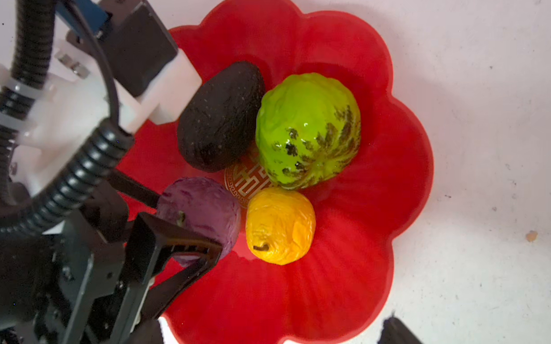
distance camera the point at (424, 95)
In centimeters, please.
24.2 centimeters
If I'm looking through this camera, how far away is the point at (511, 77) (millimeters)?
229 millimeters
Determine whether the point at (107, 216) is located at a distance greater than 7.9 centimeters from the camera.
yes
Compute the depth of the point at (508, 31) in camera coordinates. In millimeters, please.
234 millimeters
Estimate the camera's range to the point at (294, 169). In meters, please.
0.194 meters
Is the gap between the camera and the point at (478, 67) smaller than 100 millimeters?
no
